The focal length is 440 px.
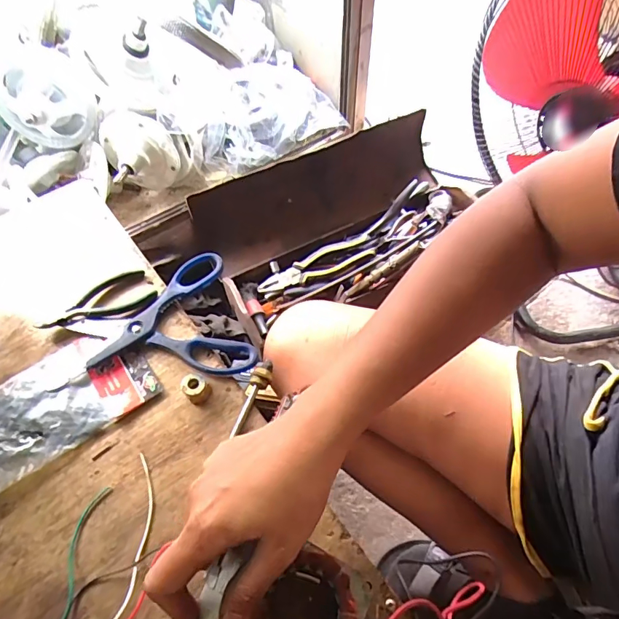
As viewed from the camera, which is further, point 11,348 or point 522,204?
point 11,348

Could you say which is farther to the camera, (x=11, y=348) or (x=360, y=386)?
(x=11, y=348)

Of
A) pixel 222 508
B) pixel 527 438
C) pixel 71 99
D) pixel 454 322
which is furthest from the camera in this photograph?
pixel 71 99

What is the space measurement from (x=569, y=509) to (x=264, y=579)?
0.297m

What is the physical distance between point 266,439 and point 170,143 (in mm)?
544

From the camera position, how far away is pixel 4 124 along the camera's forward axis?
0.714 metres

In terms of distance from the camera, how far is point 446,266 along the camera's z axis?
0.954 ft

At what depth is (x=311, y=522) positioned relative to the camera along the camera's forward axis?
0.253 m

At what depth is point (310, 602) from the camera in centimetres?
29.4

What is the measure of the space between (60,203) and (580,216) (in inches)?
22.44

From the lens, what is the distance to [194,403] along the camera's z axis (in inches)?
15.73

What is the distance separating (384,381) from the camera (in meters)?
0.271

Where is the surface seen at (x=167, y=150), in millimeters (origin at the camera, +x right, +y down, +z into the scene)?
(-216, -241, 671)

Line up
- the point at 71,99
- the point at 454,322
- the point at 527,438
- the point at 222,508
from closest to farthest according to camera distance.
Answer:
the point at 222,508, the point at 454,322, the point at 527,438, the point at 71,99

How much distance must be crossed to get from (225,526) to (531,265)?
10.08 inches

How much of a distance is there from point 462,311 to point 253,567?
0.199 m

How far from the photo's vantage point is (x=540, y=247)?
0.981 feet

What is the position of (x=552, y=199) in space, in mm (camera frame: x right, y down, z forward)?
(159, -72, 290)

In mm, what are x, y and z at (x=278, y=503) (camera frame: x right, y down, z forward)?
(-17, 109, 249)

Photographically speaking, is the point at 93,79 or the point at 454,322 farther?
the point at 93,79

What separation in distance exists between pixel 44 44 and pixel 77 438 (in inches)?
26.60

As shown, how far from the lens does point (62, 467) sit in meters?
0.373

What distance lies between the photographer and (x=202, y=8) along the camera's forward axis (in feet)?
2.612
